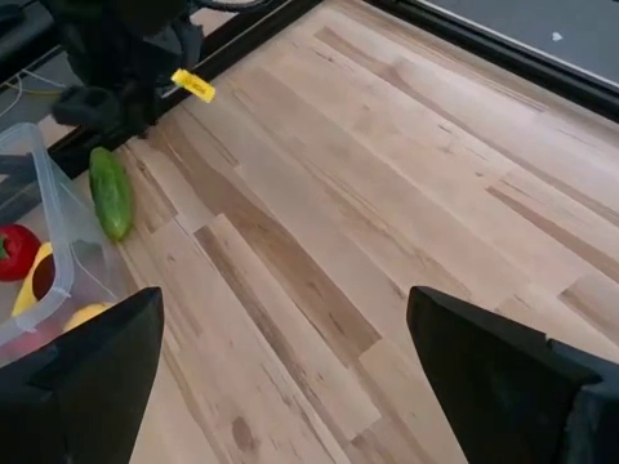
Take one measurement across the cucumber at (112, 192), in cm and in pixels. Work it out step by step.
Real size ≈ 4.8 cm
Edges: (93, 197), (131, 189)
Apparent size = sqrt((131 - 93)^2 + (197 - 189)^2) = 39 px
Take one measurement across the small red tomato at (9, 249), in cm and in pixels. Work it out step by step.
Real size ≈ 6.8 cm
Edges: (9, 224), (9, 280)
Apparent size = 280 - 224 = 56 px
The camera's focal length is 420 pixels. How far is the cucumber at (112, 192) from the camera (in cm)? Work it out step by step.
Distance from the camera = focal length * real size / apparent size = 420 * 4.8 / 39 = 51.7 cm
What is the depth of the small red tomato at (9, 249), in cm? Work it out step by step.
Distance from the camera = focal length * real size / apparent size = 420 * 6.8 / 56 = 51.0 cm
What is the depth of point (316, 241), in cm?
44.9
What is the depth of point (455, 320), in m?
0.085
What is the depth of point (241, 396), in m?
0.391
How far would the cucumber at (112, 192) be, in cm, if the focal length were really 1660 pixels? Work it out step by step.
Distance from the camera = focal length * real size / apparent size = 1660 * 4.8 / 39 = 204.3 cm
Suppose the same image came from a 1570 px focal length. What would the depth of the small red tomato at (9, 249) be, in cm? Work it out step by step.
Distance from the camera = focal length * real size / apparent size = 1570 * 6.8 / 56 = 190.6 cm
